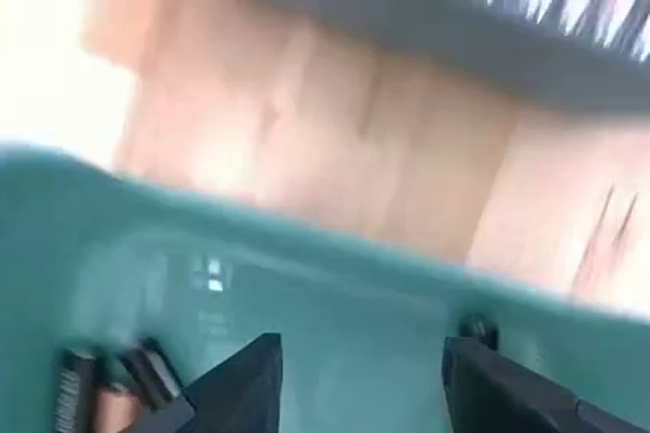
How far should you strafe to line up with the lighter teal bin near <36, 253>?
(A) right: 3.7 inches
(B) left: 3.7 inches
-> (B)
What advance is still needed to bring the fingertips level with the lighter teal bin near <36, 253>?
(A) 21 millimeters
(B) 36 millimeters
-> (B)
